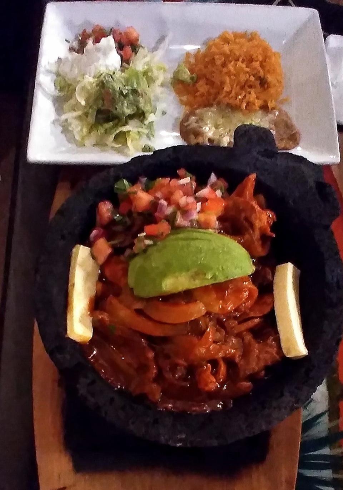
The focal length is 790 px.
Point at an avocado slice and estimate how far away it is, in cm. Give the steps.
Location: (187, 262)
Opposite edges: (129, 274), (246, 252)
Span in pixels = √((246 - 129)² + (274 - 252)²) = 119 px
Real span ≈ 7.3 cm
Distance = focal length · real span / span in pixels = 790 · 7.3 / 119 = 48.5 cm
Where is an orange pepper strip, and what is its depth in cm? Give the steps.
Location: (140, 320)
Opposite edges: (105, 308), (186, 333)
Span in pixels = √((186 - 105)² + (333 - 308)²) = 85 px
Real span ≈ 5.4 cm
Distance = focal length · real span / span in pixels = 790 · 5.4 / 85 = 50.2 cm
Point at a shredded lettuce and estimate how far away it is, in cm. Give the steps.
Location: (114, 104)
Opposite edges: (65, 128), (163, 80)
Span in pixels = √((163 - 65)² + (128 - 80)²) = 109 px
Real span ≈ 9.3 cm
Distance = focal length · real span / span in pixels = 790 · 9.3 / 109 = 67.4 cm
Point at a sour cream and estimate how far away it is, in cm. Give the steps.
Location: (90, 60)
Opposite edges: (58, 71), (116, 51)
Span in pixels = √((116 - 58)² + (71 - 51)²) = 61 px
Real span ≈ 5.4 cm
Distance = focal length · real span / span in pixels = 790 · 5.4 / 61 = 69.9 cm
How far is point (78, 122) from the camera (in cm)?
66.7
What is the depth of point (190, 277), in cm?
47.8
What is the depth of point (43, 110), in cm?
67.0
